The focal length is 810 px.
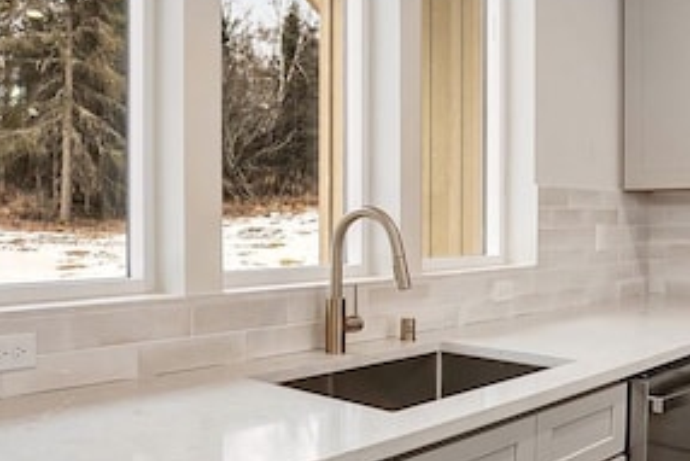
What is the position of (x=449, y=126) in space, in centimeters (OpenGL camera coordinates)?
(35, 36, -288)

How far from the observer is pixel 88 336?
1.62 metres

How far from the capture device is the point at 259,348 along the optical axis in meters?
1.98

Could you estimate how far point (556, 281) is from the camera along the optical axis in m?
3.15

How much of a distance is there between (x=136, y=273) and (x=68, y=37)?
1.83 ft

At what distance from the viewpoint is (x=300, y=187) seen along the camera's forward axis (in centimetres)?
231

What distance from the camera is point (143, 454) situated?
120 cm

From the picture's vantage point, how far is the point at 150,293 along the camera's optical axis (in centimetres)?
184

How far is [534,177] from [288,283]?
1.22 m

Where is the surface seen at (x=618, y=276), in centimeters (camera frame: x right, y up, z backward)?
(112, -19, -360)

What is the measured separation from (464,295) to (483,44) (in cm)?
97

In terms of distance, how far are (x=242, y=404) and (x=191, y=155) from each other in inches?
23.4

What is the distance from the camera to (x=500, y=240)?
3.03 m

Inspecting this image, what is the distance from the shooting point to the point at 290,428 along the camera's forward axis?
4.57ft

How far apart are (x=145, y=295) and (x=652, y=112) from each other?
2481 mm

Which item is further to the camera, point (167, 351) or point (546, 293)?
point (546, 293)

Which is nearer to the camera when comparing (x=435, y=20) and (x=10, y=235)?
(x=10, y=235)

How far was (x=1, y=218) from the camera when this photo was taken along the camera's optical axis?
160 centimetres

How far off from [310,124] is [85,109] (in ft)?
2.51

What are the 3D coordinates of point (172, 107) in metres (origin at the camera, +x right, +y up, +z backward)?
(-0.40, 0.28, -1.82)

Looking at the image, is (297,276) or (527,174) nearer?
(297,276)

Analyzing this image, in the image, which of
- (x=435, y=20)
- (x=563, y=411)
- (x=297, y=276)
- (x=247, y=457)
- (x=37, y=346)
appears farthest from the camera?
(x=435, y=20)

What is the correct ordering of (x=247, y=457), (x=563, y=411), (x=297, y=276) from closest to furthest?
(x=247, y=457)
(x=563, y=411)
(x=297, y=276)
